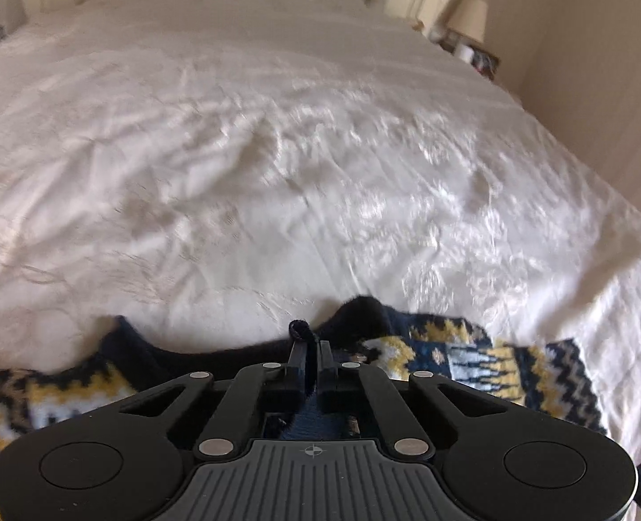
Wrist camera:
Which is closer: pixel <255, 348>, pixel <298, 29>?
pixel <255, 348>
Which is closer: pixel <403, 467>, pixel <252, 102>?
pixel <403, 467>
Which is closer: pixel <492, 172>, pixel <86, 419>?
pixel <86, 419>
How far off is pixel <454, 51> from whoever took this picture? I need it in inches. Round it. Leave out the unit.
51
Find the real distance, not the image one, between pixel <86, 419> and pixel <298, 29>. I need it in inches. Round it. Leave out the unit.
35
